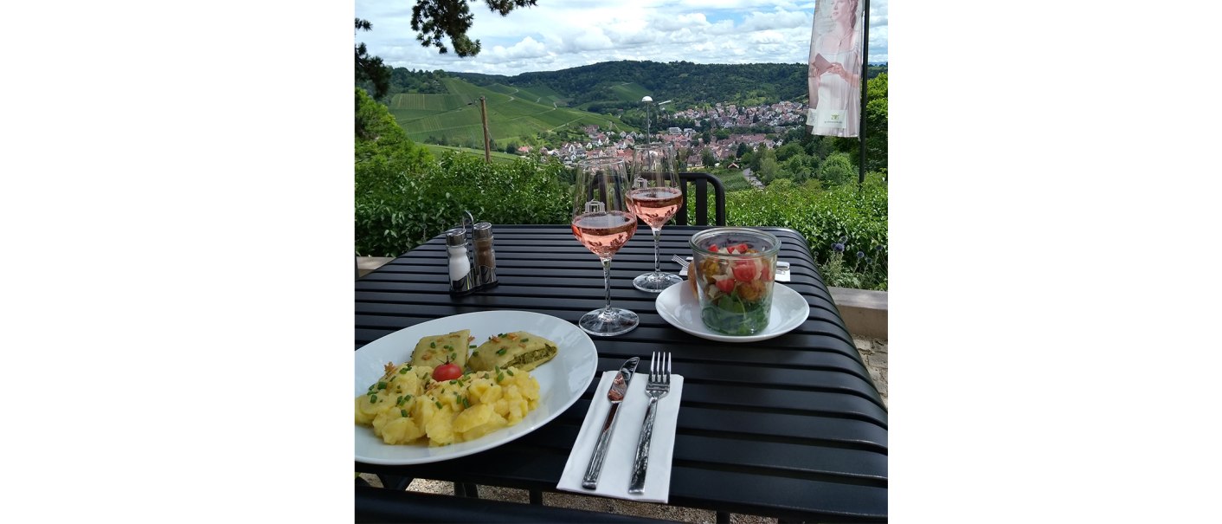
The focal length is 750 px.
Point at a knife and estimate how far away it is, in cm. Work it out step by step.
Location: (608, 421)
Edges: (587, 488), (633, 357)
Apparent span = √((633 − 587)² + (488 − 357)²) = 139 px
Actual span ≈ 14.9 cm
Depth = focal length × actual span / apparent span = 750 × 14.9 / 139 = 80.4 cm
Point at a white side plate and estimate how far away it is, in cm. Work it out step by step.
Location: (691, 322)
Edges: (659, 311), (809, 314)
Apparent span = √((809 − 659)² + (314 − 311)²) = 150 px
Actual span ≈ 21.3 cm
Depth = focal length × actual span / apparent span = 750 × 21.3 / 150 = 106.5 cm
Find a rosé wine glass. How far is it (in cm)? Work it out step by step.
Location: (604, 233)
Edges: (600, 158), (608, 336)
Apparent span = √((608 − 600)² + (336 − 158)²) = 178 px
Actual span ≈ 24.9 cm
Depth = focal length × actual span / apparent span = 750 × 24.9 / 178 = 104.9 cm
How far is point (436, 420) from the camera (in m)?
0.72
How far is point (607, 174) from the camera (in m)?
1.07
